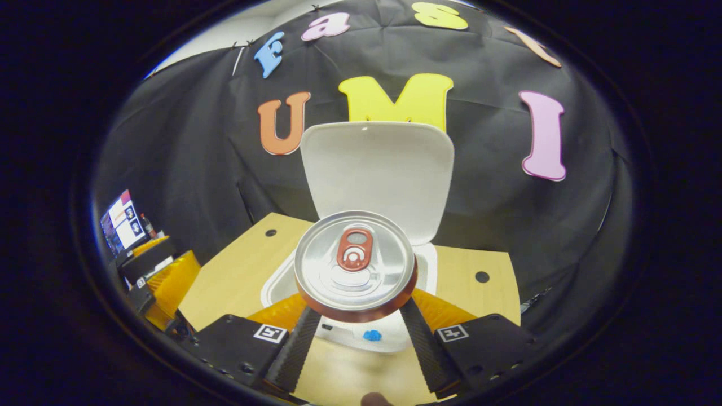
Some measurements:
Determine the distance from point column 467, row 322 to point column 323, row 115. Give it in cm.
The distance is about 66.8 centimeters.
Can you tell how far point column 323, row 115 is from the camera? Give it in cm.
Maybe 53.4 centimeters.
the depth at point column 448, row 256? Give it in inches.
I'd estimate 22.0 inches.
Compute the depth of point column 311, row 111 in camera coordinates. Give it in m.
I'd estimate 0.542 meters.
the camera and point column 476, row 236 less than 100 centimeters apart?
Yes
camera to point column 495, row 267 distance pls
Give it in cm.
I'd estimate 47.3 centimeters.
